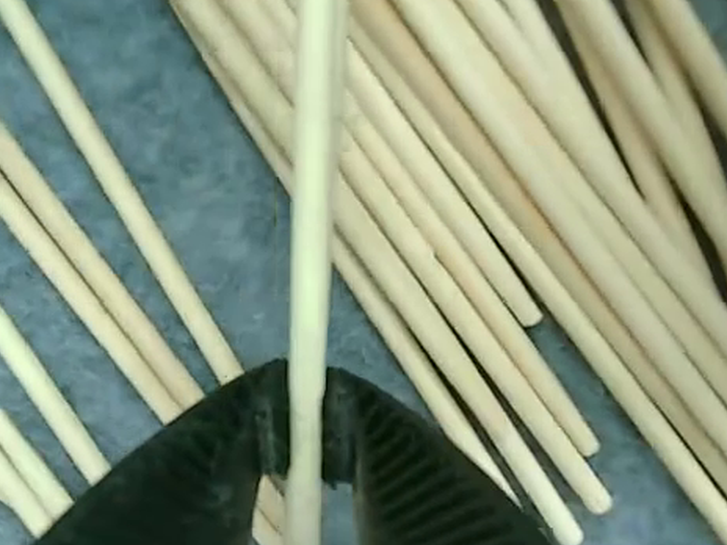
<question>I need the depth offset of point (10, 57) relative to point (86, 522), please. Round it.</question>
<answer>6 cm.</answer>
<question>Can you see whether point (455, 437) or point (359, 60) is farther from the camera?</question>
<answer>Point (455, 437).</answer>
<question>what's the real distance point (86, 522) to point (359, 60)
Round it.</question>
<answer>9 cm.</answer>
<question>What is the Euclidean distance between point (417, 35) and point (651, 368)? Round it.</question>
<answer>8 cm.</answer>
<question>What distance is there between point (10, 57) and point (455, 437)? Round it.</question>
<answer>13 cm.</answer>
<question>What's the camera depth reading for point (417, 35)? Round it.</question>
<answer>13 cm.</answer>
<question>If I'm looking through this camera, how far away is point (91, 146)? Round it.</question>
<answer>15 cm.</answer>
